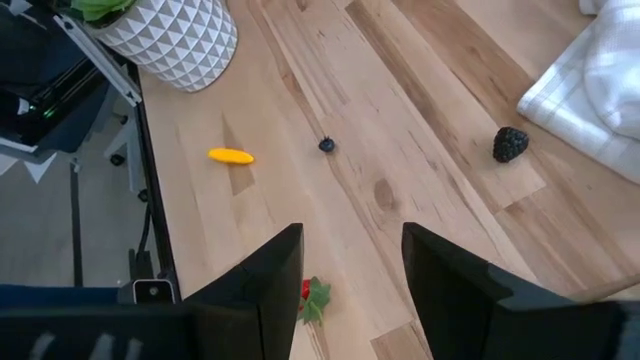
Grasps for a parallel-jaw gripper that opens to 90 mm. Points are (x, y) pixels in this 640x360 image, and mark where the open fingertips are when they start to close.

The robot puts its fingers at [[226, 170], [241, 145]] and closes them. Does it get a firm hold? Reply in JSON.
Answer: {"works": true}

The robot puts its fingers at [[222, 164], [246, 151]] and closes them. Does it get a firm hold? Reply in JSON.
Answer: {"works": false, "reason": "too_narrow"}

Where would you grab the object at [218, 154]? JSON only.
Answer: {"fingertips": [[230, 172], [238, 143]]}

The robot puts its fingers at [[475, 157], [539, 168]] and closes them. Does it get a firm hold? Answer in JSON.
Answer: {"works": false, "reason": "slips"}

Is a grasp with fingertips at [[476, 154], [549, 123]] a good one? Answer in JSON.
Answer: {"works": false, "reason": "blocked"}

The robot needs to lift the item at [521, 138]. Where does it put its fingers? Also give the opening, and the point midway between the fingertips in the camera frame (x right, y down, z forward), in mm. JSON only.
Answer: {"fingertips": [[478, 146], [542, 153]], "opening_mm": 44, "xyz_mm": [142, -24, 250]}

